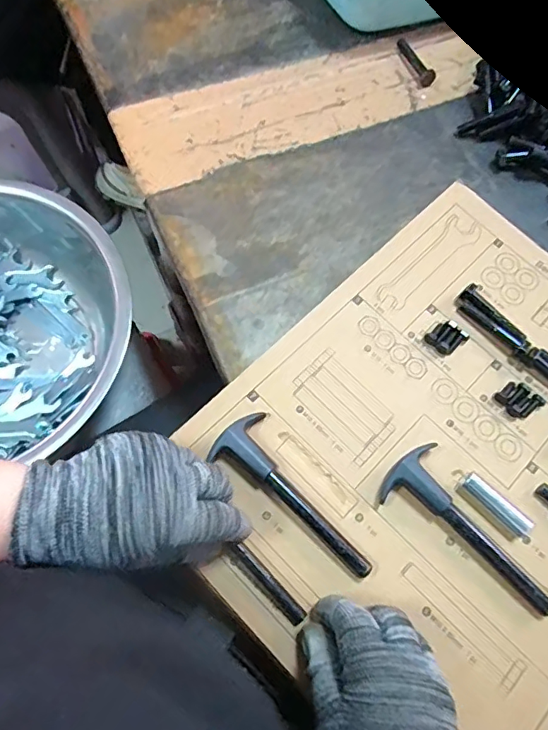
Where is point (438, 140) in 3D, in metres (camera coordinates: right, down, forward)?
(0.160, -0.218, 0.500)

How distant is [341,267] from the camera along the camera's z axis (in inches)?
17.35

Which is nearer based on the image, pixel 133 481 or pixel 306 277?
pixel 133 481

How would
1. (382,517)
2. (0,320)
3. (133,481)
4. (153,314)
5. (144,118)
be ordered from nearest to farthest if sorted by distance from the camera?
(133,481), (382,517), (144,118), (0,320), (153,314)

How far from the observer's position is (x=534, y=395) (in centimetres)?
38.7

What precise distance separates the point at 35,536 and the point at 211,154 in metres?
0.360

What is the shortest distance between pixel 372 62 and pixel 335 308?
304 millimetres

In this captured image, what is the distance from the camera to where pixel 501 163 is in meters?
0.481

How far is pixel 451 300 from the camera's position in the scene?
41.8 centimetres

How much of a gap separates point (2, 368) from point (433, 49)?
0.597 metres

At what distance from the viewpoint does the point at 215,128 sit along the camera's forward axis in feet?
1.610

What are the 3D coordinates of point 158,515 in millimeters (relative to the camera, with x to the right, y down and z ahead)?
(-60, 78, 268)

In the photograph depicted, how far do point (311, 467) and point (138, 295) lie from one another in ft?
3.282

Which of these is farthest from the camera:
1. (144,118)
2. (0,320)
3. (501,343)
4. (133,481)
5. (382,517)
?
(0,320)

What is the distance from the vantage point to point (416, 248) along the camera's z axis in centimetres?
43.5

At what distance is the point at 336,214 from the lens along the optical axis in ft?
1.515

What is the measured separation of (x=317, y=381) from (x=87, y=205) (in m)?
1.005

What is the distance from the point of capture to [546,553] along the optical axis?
0.350 metres

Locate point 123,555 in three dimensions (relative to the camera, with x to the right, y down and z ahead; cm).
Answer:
(-7.8, 9.9, 26.8)

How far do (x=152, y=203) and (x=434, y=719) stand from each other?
1.384ft

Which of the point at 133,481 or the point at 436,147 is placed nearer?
the point at 133,481

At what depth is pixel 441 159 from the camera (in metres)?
0.488

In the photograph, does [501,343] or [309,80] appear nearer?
[501,343]
